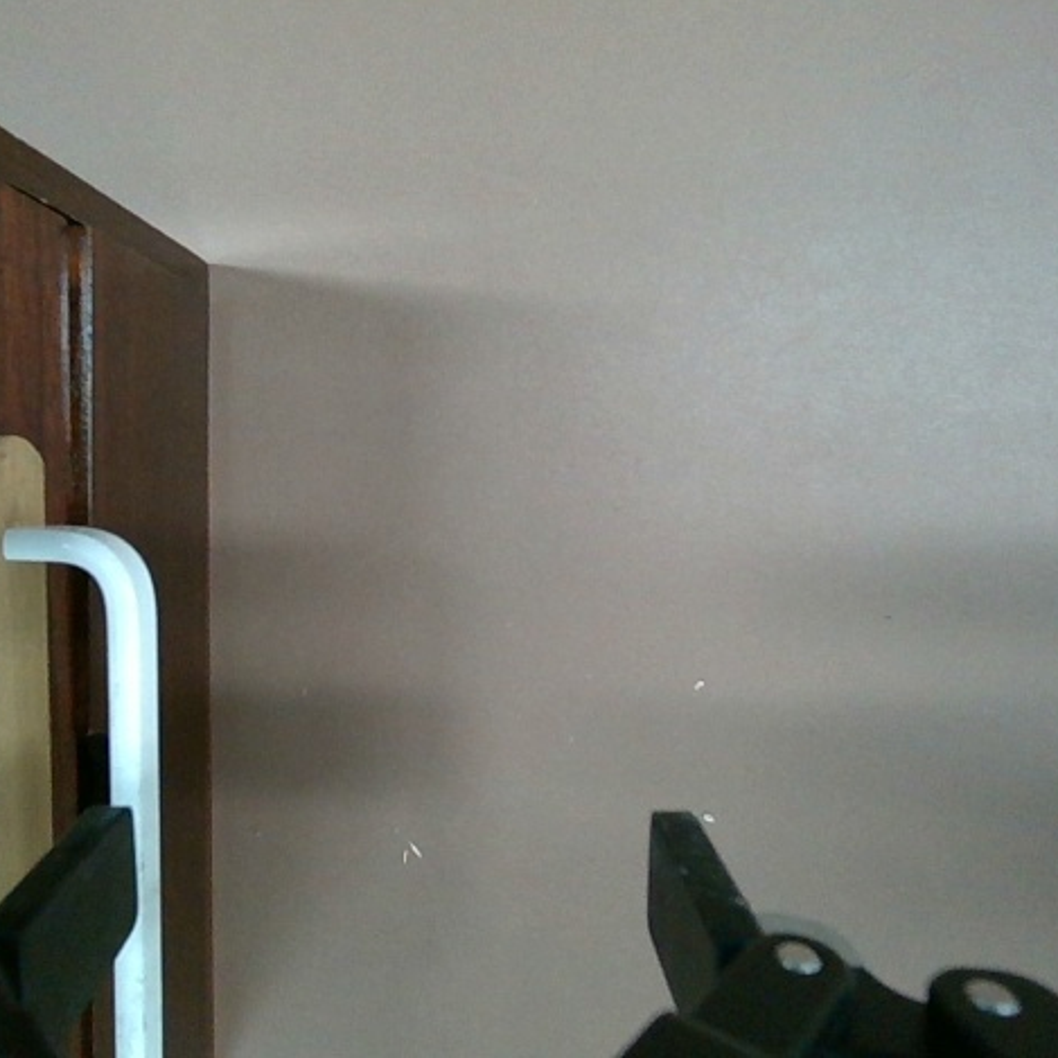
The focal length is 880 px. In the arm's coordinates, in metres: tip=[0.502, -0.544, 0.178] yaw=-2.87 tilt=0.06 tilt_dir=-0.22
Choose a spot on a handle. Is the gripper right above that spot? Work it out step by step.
Handle: pixel (95, 551)
Spot straight below the gripper: (446, 653)
Error right in the image: about -0.070 m
Error up in the image: about 0.056 m
Image right, in the arm's axes = (cos(yaw), sin(yaw)) = (cos(-2.87), sin(-2.87)) = (-0.963, -0.268)
Image up, in the arm's axes = (-sin(yaw), cos(yaw)) = (0.268, -0.963)
Move = error right * image right + error up * image up = -0.070 * (-0.963, -0.268) + 0.056 * (0.268, -0.963) = (0.082, -0.035) m
Goal = tip + move = (0.502, -0.544) + (0.082, -0.035) = (0.584, -0.579) m
Length of the move = sqrt(0.082^2 + (-0.035)^2) = 0.089 m
Lined up (within 0.02 m)? 0.089 >= 0.02, so no
